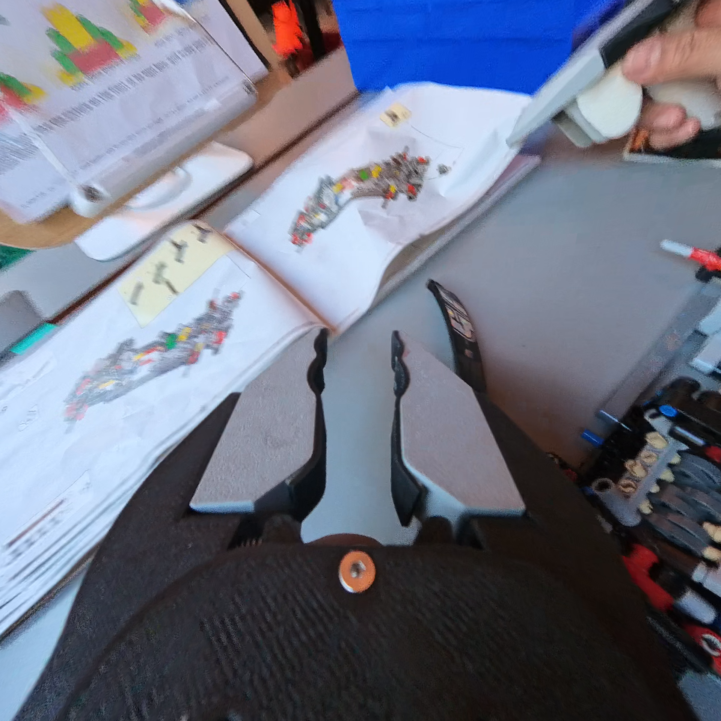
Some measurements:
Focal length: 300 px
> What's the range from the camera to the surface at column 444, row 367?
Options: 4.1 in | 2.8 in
4.1 in
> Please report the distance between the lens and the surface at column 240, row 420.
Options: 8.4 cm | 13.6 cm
8.4 cm
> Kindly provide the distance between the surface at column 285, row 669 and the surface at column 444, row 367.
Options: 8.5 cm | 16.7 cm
8.5 cm
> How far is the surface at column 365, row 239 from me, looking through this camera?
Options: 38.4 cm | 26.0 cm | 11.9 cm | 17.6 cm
26.0 cm
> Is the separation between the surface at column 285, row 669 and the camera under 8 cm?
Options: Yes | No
Yes
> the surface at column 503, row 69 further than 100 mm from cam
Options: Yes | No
Yes
